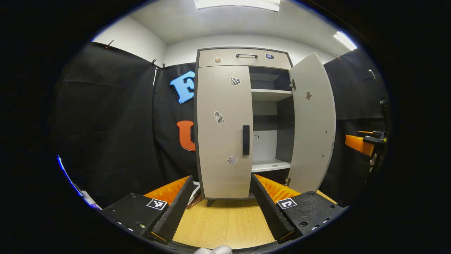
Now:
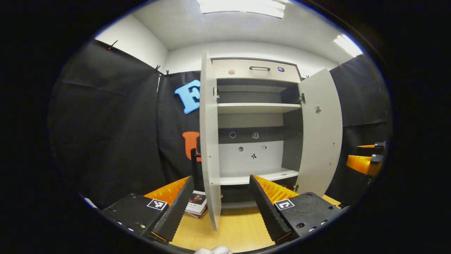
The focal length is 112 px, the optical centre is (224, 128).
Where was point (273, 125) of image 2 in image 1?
[266, 114]
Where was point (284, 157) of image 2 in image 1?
[277, 148]
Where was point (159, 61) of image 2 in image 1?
[156, 55]
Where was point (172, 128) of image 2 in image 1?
[167, 118]
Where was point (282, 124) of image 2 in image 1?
[276, 113]
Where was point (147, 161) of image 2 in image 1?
[144, 151]
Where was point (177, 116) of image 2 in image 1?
[172, 106]
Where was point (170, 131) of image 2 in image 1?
[166, 120]
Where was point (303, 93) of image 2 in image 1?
[294, 79]
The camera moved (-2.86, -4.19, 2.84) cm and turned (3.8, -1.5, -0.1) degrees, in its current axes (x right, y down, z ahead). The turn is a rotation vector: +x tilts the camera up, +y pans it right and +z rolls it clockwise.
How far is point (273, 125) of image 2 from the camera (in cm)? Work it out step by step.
Same point in image 1: (266, 114)
Lens distortion: small
Without the rotation = (266, 114) rotated by (-3.8, 1.5, 0.1) degrees = (269, 121)
Parallax in x = 269 − 273 = -4 px, too small to triangulate
Depth by eye ≈ 71.0 cm
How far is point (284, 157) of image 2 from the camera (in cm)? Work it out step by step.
Same point in image 1: (277, 148)
Lens distortion: too large to triangulate
Depth by eye ≈ 67.4 cm
